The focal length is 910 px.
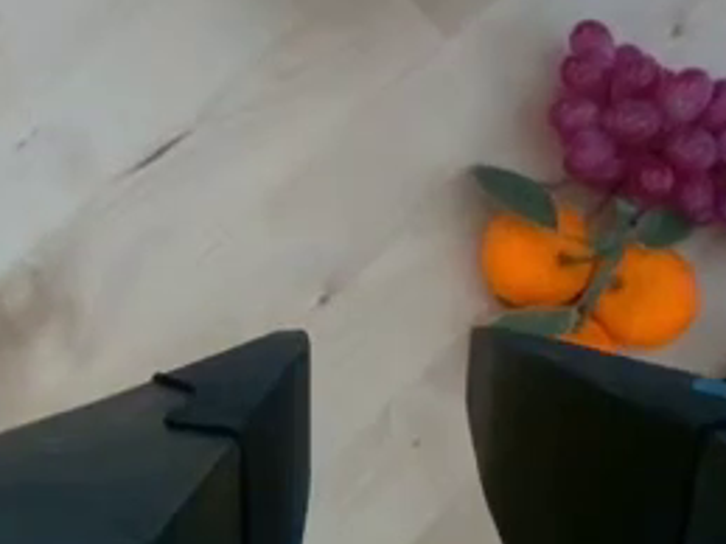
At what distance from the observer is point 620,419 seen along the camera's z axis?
7.4 centimetres

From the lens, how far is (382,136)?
0.38 meters

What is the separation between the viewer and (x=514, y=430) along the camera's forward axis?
0.277ft

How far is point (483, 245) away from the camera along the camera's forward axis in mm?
373

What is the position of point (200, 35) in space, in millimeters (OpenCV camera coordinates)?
(-67, -97, 363)

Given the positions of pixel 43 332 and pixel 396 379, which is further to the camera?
pixel 396 379

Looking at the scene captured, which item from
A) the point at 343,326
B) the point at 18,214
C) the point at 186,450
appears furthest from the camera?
the point at 343,326

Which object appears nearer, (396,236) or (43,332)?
(43,332)

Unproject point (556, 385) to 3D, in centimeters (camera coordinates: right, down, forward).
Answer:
(1.8, 1.1, 8.8)

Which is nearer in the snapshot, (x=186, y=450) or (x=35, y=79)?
(x=186, y=450)

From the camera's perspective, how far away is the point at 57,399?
34.9cm

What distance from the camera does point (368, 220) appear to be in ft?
1.24

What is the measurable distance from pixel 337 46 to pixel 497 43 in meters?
0.07

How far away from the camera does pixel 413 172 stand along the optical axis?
383 millimetres

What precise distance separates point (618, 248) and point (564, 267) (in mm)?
23

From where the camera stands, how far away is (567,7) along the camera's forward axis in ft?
1.31

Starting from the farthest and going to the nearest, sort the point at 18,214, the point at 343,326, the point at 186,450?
1. the point at 343,326
2. the point at 18,214
3. the point at 186,450

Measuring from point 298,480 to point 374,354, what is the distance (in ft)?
0.94

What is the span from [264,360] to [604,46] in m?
0.32

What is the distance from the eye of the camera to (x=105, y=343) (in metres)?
0.35

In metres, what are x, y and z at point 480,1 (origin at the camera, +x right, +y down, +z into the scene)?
(0.050, -0.117, 0.391)

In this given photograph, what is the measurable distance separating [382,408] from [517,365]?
0.29 m

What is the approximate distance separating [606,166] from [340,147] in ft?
0.35
